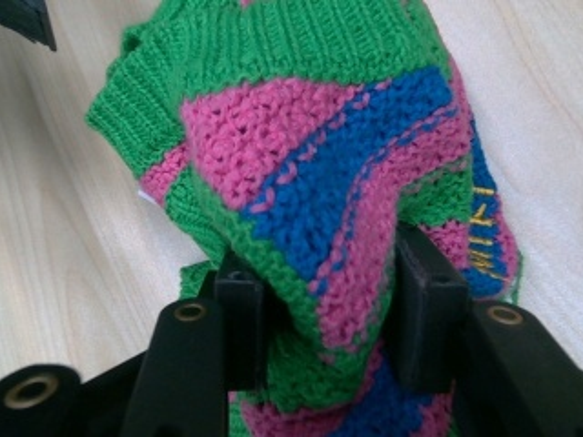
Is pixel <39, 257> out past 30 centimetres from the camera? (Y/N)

N

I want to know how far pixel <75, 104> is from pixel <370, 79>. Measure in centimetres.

15.4 centimetres

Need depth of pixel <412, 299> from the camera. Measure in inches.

3.0 inches

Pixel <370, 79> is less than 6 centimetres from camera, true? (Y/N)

N

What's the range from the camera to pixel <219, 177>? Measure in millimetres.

72 millimetres

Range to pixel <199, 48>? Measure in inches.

3.2 inches

